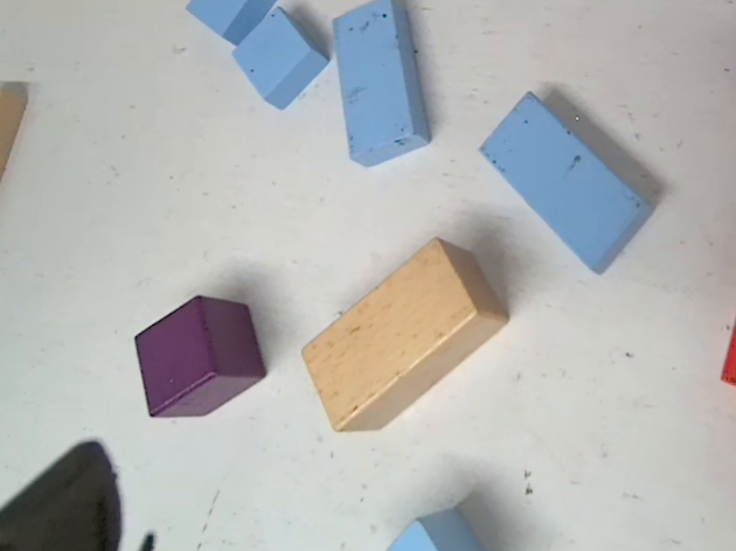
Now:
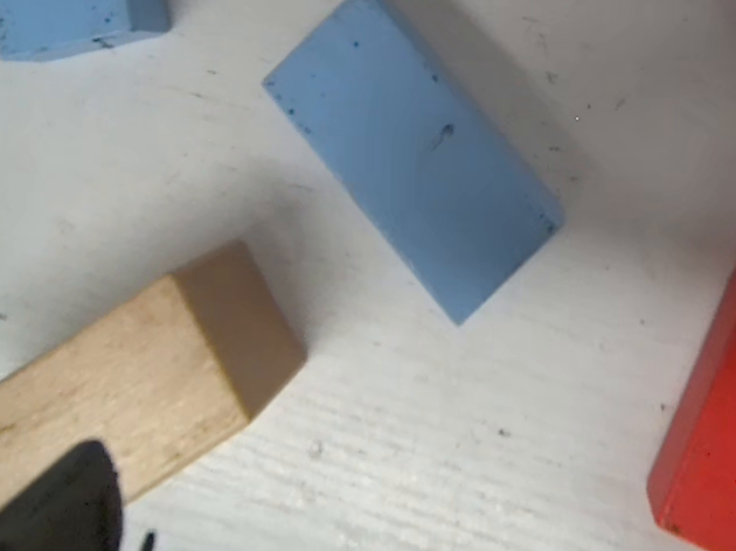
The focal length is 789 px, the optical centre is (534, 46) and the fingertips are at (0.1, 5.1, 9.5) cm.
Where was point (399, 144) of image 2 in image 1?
[552, 170]
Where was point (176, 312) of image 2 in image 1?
[437, 256]
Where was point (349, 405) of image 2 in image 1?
[534, 346]
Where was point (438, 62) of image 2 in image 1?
[570, 127]
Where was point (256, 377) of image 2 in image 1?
[475, 301]
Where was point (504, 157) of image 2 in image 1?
[612, 175]
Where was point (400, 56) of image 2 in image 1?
[549, 124]
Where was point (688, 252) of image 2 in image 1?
[731, 227]
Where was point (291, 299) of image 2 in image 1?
[497, 282]
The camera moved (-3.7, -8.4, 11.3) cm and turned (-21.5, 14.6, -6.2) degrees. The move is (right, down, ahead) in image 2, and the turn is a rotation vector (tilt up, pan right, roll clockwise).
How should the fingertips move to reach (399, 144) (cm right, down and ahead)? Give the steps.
In image 1: (552, 170)
Lens distortion: small
Corrected for the turn = (552, 170) rotated by (21.5, -14.6, 6.2) degrees = (347, -142)
Disparity in y = -142 − 144 = -286 px
Pixels from centre = -142 − 46 = -188 px
Depth = (focal length × move down − pixels from centre × move ahead) ÷ disparity = (789 × (-8.4) − (-188) × 11.3) ÷ (-286) = (-6627.6 − (-2124.4)) ÷ (-286) = -4503.2 ÷ (-286) = 15.7 cm
Right of the camera ≈ -2.7 cm
Down from the camera ≈ 1.8 cm
From the fingertips = (right, down, depth) − fingertips = (-2.7, 1.8, 15.7) − (0.1, 5.1, 9.5) = (-2.8, -3.3, 6.2) cm
Between the fingers? no
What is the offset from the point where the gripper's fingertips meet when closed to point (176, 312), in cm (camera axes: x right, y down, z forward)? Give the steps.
In image 1: (437, 256)
Lens distortion: small
Corrected for the turn = (437, 256) rotated by (21.5, -14.6, 6.2) degrees = (218, -66)
Disparity in y = -66 − 312 = -378 px
Pixels from centre = -66 − 46 = -112 px
Depth = (focal length × move down − pixels from centre × move ahead) ÷ disparity = (789 × (-8.4) − (-112) × 11.3) ÷ (-378) = (-6627.6 − (-1265.6)) ÷ (-378) = -5362 ÷ (-378) = 14.2 cm
Right of the camera ≈ -6.5 cm
Down from the camera ≈ 4.5 cm
From the fingertips = (right, down, depth) − fingertips = (-6.5, 4.5, 14.2) − (0.1, 5.1, 9.5) = (-6.6, -0.6, 4.7) cm
Between the fingers? no
